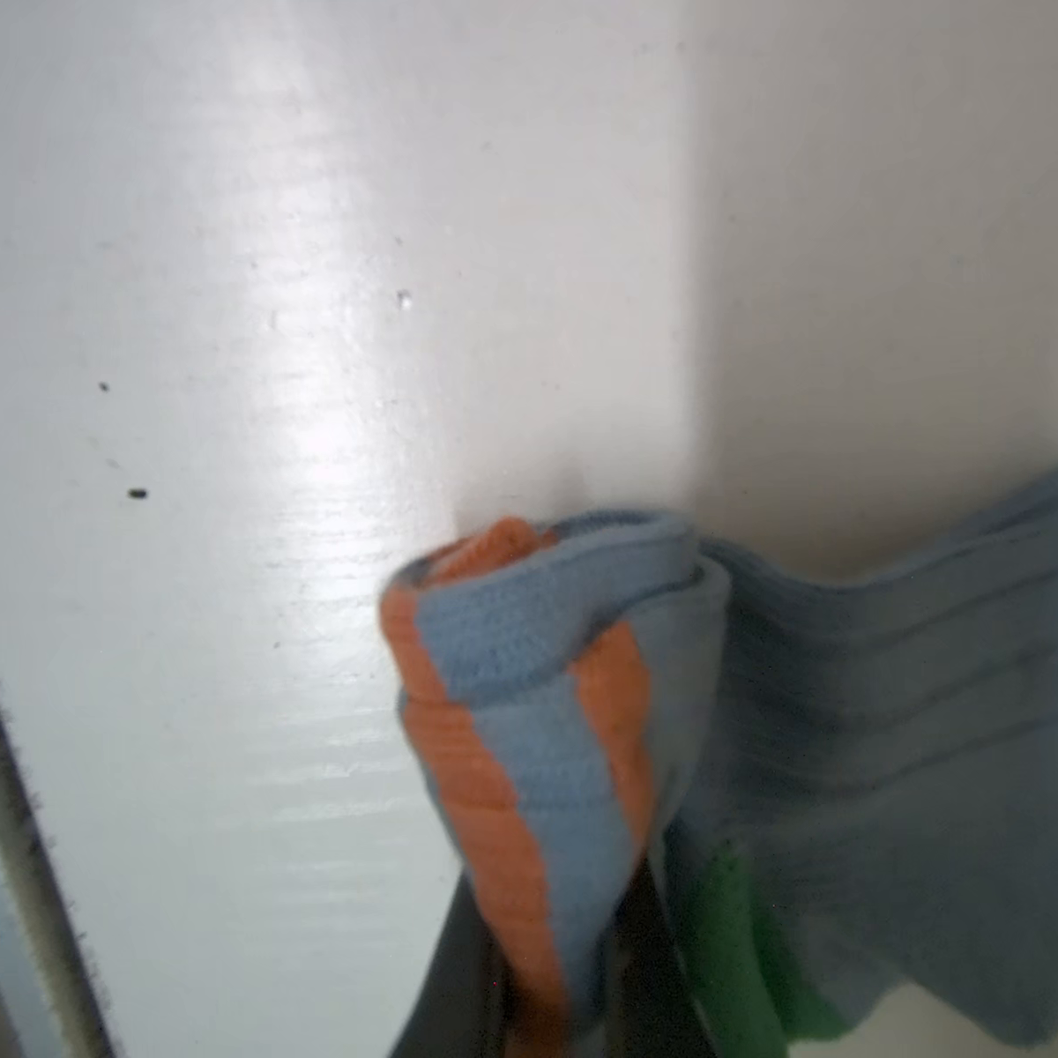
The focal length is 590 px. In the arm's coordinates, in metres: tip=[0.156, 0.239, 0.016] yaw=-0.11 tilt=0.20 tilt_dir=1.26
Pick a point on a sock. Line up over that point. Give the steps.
Sock: pixel (1023, 755)
Where the gripper would land: (539, 853)
Error right in the picture ≈ 0.078 m
Error up in the picture ≈ 0.013 m
Picture right, in the arm's axes = (cos(yaw), sin(yaw)) = (cos(-0.11), sin(-0.11)) = (0.994, -0.110)
Picture up, in the arm's axes = (-sin(yaw), cos(yaw)) = (0.110, 0.994)
Move = error right × picture right + error up × picture up = 0.078 × (0.994, -0.110) + 0.013 × (0.110, 0.994) = (0.079, 0.004) m
Goal = tip + move = (0.156, 0.239) + (0.079, 0.004) = (0.235, 0.243) m
Distance to move = √(0.079² + 0.004²) = 0.079 m
Already lined up (within 0.02 m)? 0.079 ≥ 0.02, so no
